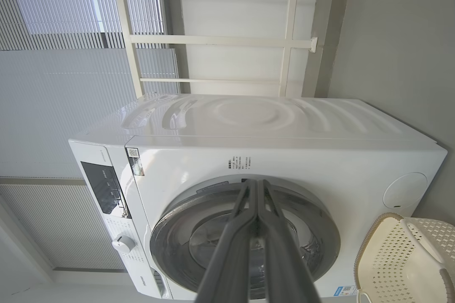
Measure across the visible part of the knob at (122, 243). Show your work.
Physical size ≈ 5.3 cm
Edges: (114, 238), (132, 249)
Apparent size = √((132 - 114)² + (249 - 238)²) = 21 px
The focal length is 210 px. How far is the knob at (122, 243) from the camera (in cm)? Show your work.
Depth = focal length × physical size / apparent size = 210 × 5.3 / 21 = 53.0 cm
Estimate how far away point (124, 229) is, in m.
0.51
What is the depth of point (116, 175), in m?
0.42
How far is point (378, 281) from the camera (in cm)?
53.5
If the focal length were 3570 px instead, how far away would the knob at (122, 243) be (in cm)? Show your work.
Depth = focal length × physical size / apparent size = 3570 × 5.3 / 21 = 901.0 cm
